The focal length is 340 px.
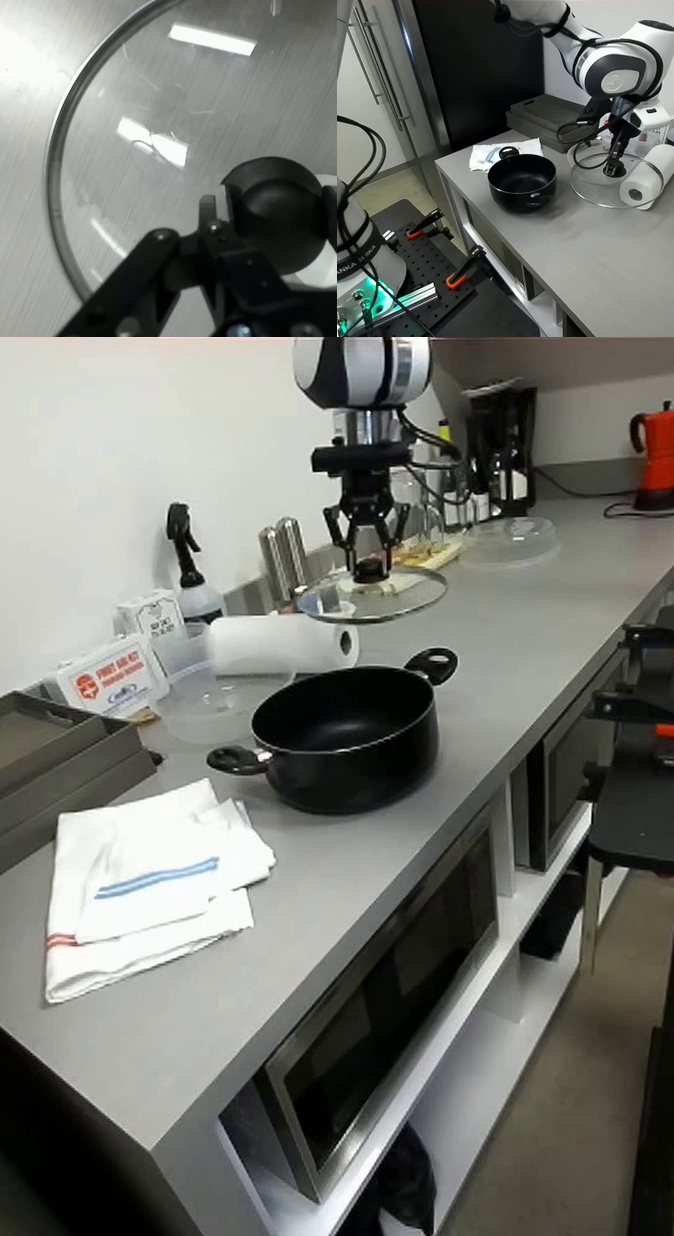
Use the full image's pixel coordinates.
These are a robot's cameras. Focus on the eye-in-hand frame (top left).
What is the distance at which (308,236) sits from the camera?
0.478 ft

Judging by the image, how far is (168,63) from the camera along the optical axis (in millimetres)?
331

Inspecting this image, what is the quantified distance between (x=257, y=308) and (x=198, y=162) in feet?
0.897

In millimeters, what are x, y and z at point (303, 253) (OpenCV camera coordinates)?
(60, 38, 147)

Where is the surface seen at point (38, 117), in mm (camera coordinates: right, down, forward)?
(-123, -49, 351)

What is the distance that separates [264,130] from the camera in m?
0.339

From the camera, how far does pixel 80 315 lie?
0.289 feet

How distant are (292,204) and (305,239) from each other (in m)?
0.017

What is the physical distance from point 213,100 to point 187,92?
0.087 feet

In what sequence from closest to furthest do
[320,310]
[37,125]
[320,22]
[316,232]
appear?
[320,310], [316,232], [320,22], [37,125]

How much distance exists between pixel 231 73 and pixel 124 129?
118mm

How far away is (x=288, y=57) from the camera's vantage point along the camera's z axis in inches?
12.71

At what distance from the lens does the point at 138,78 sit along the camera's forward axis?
1.101ft

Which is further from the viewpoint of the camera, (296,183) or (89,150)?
(89,150)

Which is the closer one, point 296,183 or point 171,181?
point 296,183

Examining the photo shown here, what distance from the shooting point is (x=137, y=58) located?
0.332 m

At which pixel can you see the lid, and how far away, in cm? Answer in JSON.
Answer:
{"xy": [193, 100], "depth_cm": 33.6}

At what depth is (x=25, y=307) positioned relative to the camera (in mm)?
398
